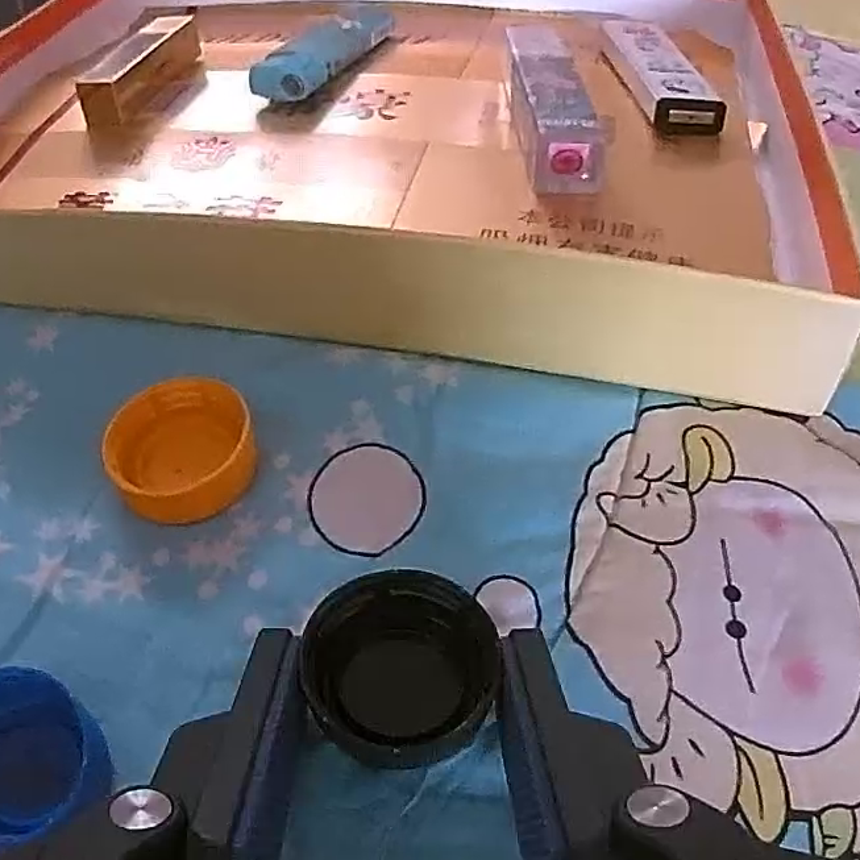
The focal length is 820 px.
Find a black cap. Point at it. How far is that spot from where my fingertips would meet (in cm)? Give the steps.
Where the fingertips would meet: pixel (414, 667), depth ≈ 12.9 cm
Black cap: pixel (399, 685), depth ≈ 12.3 cm
Forward = object depth - fingertip depth = 12.3 - 12.9 = -0.6 cm
Right of the fingertips ≈ -0.2 cm
Down from the fingertips ≈ 0.1 cm
Total distance = √(forward² + right² + down²) = √((-0.6)² + (-0.2)² + 0.1²) = 0.6 cm
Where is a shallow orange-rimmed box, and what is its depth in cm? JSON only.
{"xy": [331, 294], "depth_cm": 17.3}
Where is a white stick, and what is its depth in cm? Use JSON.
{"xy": [667, 73], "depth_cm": 24.5}
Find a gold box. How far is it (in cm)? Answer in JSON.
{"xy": [140, 73], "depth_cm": 26.2}
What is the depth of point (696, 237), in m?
0.205
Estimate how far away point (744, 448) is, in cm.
16.0
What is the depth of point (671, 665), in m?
0.130
